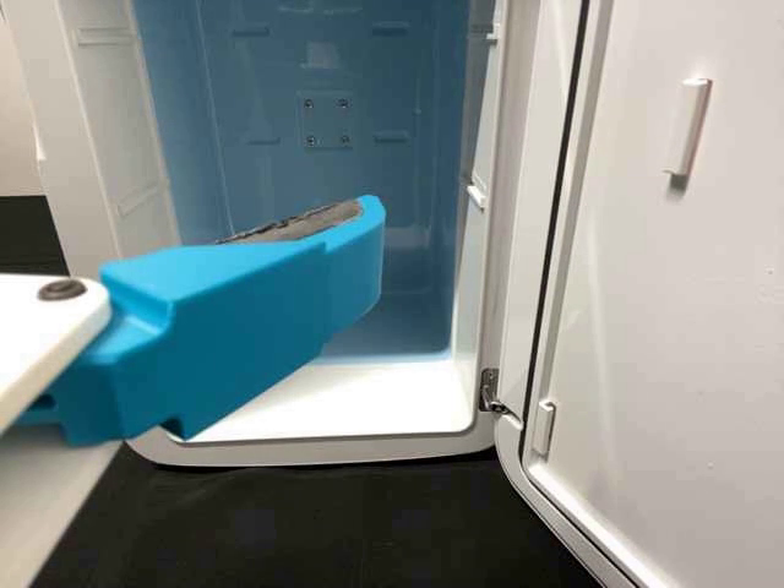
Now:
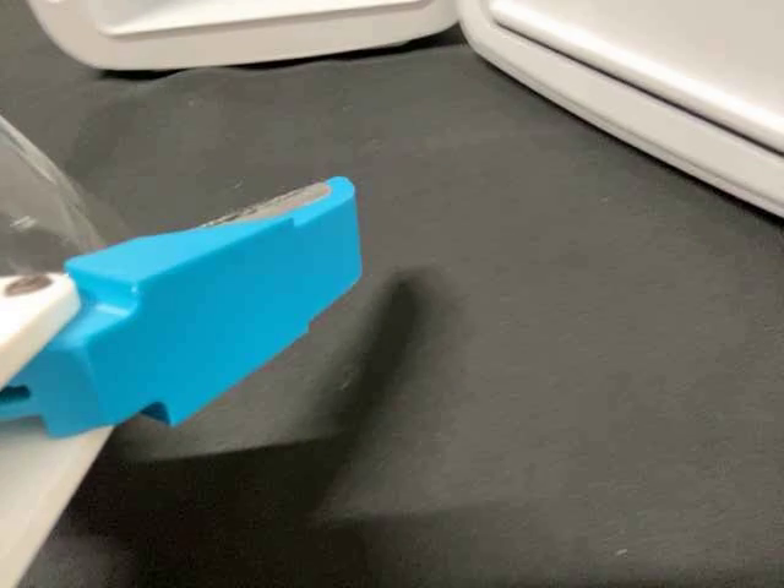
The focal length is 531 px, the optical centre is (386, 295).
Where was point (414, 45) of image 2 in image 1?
[451, 460]
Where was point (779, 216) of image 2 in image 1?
out of view
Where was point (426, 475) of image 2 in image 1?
out of view
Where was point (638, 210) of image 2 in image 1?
out of view
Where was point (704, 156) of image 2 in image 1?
out of view
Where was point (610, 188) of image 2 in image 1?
out of view
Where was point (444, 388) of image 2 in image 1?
out of view
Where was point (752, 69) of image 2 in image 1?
out of view
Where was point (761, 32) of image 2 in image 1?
out of view
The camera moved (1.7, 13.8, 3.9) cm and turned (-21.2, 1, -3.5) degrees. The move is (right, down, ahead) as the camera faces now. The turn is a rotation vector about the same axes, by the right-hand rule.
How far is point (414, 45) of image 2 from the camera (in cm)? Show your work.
In image 1: (451, 460)
Lens distortion: small
Without the rotation = (451, 460) rotated by (21.2, -1, 3.5) degrees = (435, 262)
Shift in y = 262 − 45 = 217 px
Pixels from centre = 262 − 295 = -33 px
Depth = (focal length × move down − pixels from centre × move ahead) / shift = (531 × 13.8 − (-33) × 3.9) / 217 = (7327.8 − (-128.7)) / 217 = 7456.5 / 217 = 34.4 cm
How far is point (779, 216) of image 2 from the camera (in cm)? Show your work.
In image 1: out of view, so can't triangulate
Estimated depth ≈ 21.0 cm
